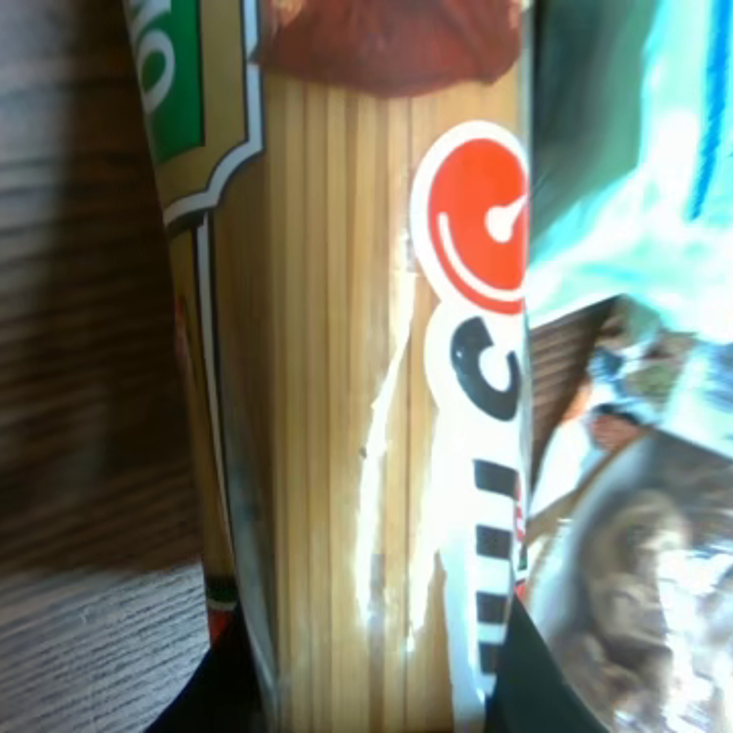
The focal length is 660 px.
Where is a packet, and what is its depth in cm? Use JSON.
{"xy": [336, 104], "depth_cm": 6.2}
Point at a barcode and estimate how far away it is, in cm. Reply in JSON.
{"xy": [729, 363], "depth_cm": 17.8}
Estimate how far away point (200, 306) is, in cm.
6.8
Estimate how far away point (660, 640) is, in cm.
17.0
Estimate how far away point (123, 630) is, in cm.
14.4
